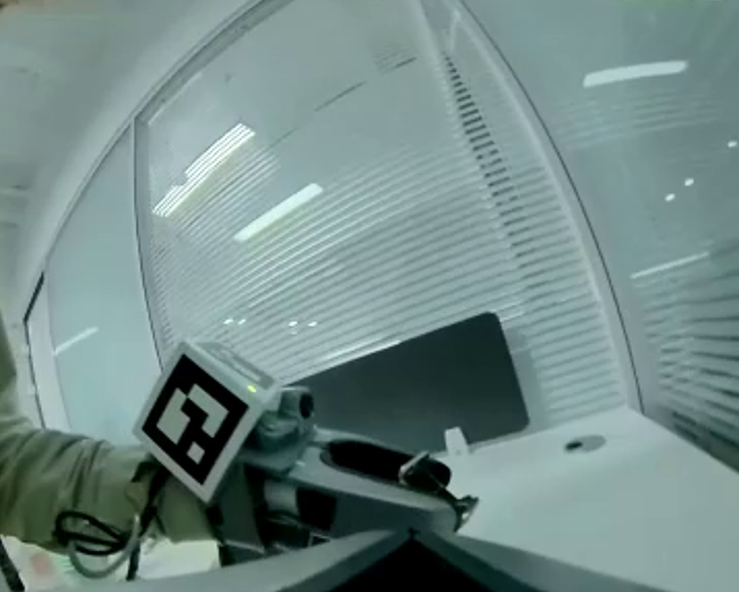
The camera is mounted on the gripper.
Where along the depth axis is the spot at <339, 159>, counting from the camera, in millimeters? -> Approx. 772 mm
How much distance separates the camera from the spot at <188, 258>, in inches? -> Approx. 37.7 in
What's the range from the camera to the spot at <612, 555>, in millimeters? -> Approx. 148 mm
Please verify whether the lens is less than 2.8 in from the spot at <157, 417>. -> Nope
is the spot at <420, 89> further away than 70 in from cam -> Nope
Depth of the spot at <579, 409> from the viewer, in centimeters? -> Approx. 50.2 cm
